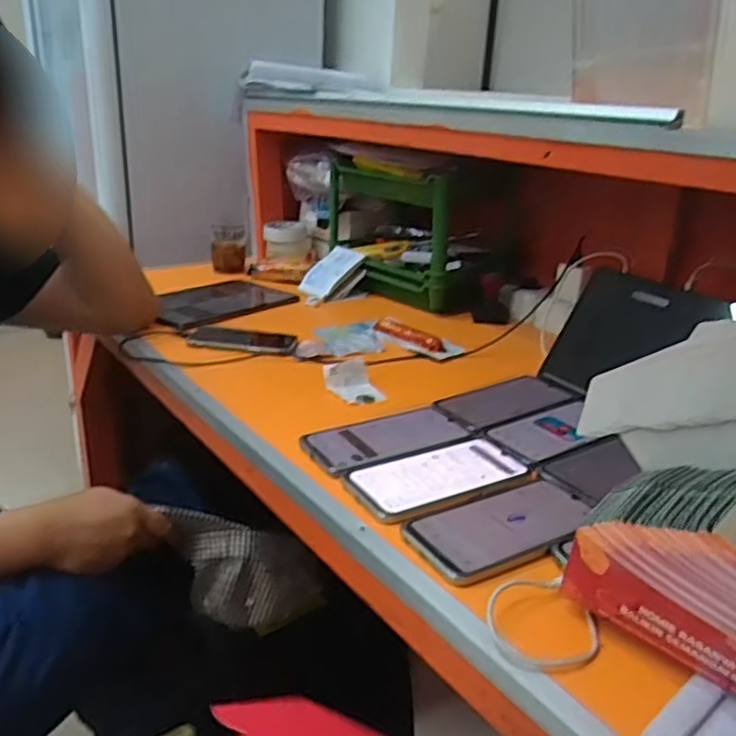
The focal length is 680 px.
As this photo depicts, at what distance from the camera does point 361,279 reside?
1.18m

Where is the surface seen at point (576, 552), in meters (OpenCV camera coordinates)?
(0.140, 0.124, 0.457)

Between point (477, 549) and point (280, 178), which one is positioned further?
point (280, 178)

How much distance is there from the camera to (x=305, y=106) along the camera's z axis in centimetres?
116.2

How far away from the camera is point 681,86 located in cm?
77.5

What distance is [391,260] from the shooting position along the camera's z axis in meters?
1.24

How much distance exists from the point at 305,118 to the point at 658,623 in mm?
999

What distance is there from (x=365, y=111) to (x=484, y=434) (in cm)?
62.0

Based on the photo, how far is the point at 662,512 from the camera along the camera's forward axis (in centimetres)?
43.0

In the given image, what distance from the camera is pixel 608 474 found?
2.103 ft

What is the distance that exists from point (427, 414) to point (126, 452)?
2.629 ft

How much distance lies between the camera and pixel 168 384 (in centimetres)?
83.8

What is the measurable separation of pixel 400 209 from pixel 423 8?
44.7 cm

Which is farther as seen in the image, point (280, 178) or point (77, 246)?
point (280, 178)

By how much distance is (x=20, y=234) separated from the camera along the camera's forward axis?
2.664ft

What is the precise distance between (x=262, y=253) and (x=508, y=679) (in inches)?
42.97

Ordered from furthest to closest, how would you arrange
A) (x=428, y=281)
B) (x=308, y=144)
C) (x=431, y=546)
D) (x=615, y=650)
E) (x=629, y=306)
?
1. (x=308, y=144)
2. (x=428, y=281)
3. (x=629, y=306)
4. (x=431, y=546)
5. (x=615, y=650)

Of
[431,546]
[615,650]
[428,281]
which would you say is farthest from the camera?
[428,281]

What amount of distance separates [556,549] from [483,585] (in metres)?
0.07

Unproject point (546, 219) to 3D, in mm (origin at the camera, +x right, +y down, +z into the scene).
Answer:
(275, -229, 1049)

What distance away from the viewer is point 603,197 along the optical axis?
0.96 metres

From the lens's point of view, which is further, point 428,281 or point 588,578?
point 428,281

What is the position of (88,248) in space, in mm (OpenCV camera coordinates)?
(-353, -151, 860)
